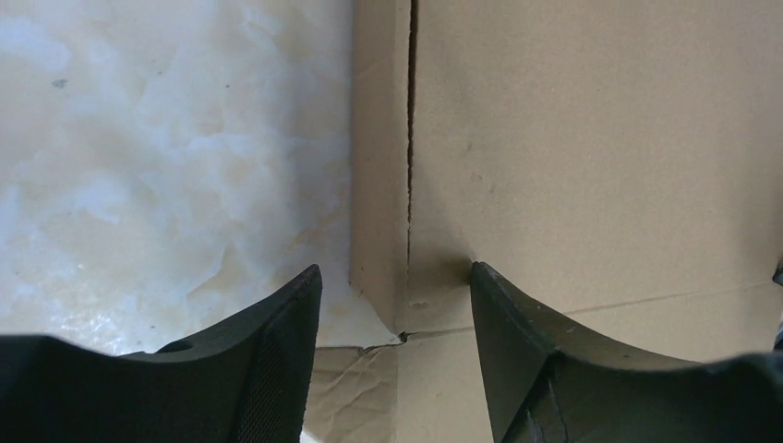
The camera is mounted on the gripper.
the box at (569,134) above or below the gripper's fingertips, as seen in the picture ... above
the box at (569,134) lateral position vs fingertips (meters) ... right by 0.073
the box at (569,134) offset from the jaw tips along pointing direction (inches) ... 2.2
